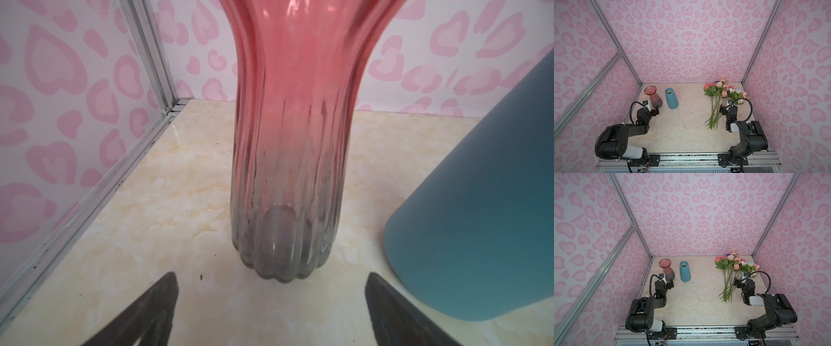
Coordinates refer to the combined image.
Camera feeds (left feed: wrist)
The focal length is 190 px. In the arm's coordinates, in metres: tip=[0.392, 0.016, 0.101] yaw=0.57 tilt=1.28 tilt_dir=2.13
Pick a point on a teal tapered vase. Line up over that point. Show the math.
Teal tapered vase: at (479, 210)
Where the gripper would land: (265, 329)
Error right in the image ≈ 0.128 m
Error up in the image ≈ 0.035 m
Image right, in the arm's axes = (cos(yaw), sin(yaw)) = (cos(0.57), sin(0.57)) = (0.842, 0.540)
Image up, in the arm's axes = (-sin(yaw), cos(yaw)) = (-0.540, 0.842)
Move = error right · image right + error up · image up = 0.128 · (0.842, 0.540) + 0.035 · (-0.540, 0.842) = (0.089, 0.099) m
Target = tip + move = (0.392, 0.016) + (0.089, 0.099) = (0.481, 0.115) m
Distance to move = √(0.089² + 0.099²) = 0.133 m
Lined up to begin with (within 0.02 m)? 0.133 ≥ 0.02, so no
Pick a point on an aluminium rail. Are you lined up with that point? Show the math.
Aluminium rail: at (89, 194)
Where the gripper would land: (265, 329)
Error right in the image ≈ -0.277 m
Error up in the image ≈ 0.170 m
Image right, in the arm's axes = (cos(yaw), sin(yaw)) = (cos(0.57), sin(0.57)) = (0.842, 0.540)
Image up, in the arm's axes = (-sin(yaw), cos(yaw)) = (-0.540, 0.842)
Move = error right · image right + error up · image up = -0.277 · (0.842, 0.540) + 0.170 · (-0.540, 0.842) = (-0.325, -0.006) m
Target = tip + move = (0.392, 0.016) + (-0.325, -0.006) = (0.067, 0.010) m
Distance to move = √((-0.325)² + (-0.006)²) = 0.325 m
Lined up (within 0.02 m)? 0.325 ≥ 0.02, so no
